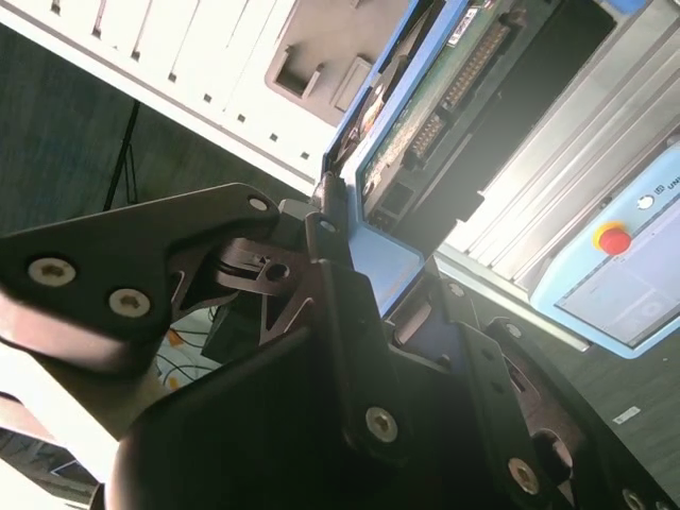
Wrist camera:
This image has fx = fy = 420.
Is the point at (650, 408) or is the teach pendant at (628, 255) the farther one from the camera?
point at (650, 408)
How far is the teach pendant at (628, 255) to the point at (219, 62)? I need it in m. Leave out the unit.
0.508
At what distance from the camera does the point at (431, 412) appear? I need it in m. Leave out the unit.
0.084
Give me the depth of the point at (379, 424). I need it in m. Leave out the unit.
0.069
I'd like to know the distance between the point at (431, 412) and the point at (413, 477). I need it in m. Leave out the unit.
0.017
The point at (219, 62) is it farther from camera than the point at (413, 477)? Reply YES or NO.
YES
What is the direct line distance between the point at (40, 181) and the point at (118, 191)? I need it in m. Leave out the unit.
0.316
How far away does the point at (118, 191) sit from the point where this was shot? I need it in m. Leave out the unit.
1.283
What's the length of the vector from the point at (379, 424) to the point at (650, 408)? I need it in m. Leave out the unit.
2.396
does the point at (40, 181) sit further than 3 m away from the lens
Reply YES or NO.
NO
